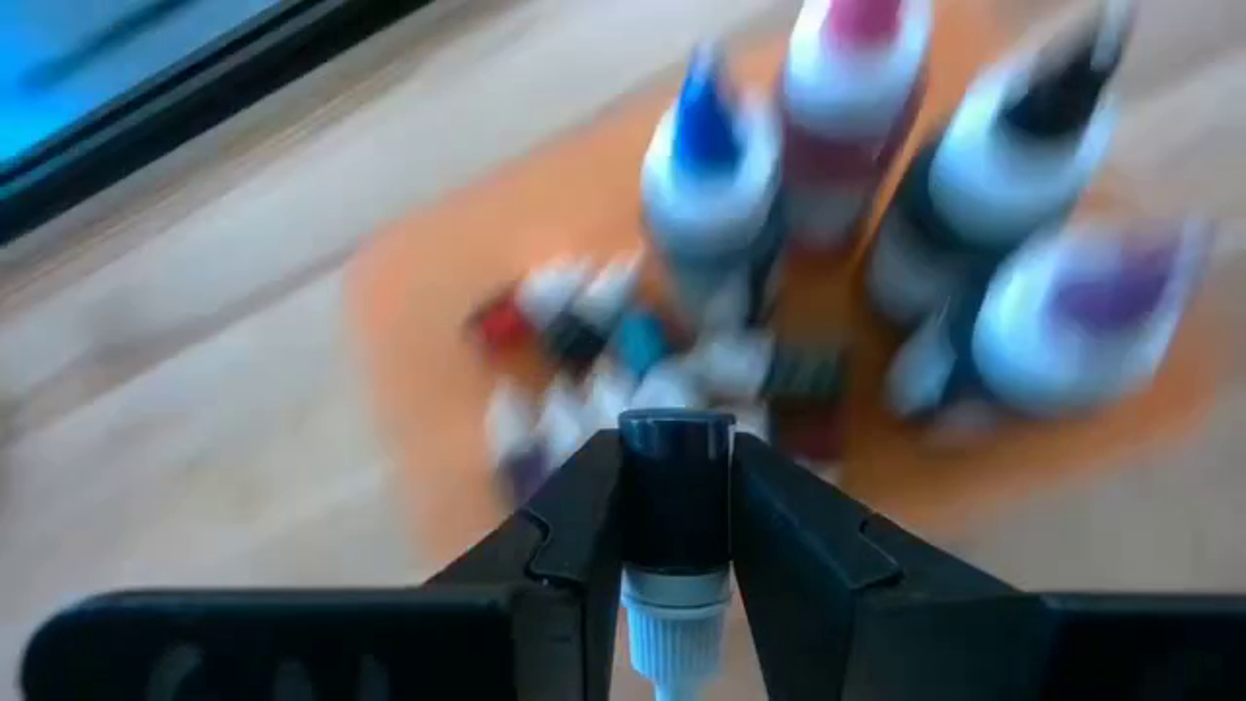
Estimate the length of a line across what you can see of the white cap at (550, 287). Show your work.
True size: about 2.8 cm
Endpoints: (523, 312), (581, 260)
Apparent size = sqrt((581 - 523)^2 + (312 - 260)^2) = 78 px
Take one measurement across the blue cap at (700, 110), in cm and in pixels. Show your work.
True size: about 1.0 cm
Endpoints: (678, 110), (731, 110)
Apparent size = 731 - 678 = 53 px
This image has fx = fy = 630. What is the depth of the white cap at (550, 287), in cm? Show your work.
Depth = focal length * true size / apparent size = 630 * 2.8 / 78 = 22.6 cm
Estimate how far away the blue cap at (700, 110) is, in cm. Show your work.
Depth = focal length * true size / apparent size = 630 * 1.0 / 53 = 11.9 cm
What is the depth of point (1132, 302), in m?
0.102
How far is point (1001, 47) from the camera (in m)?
0.219
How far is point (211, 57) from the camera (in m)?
0.267
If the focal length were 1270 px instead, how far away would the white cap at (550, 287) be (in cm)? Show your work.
Depth = focal length * true size / apparent size = 1270 * 2.8 / 78 = 45.6 cm
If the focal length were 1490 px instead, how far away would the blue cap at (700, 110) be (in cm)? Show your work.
Depth = focal length * true size / apparent size = 1490 * 1.0 / 53 = 28.1 cm
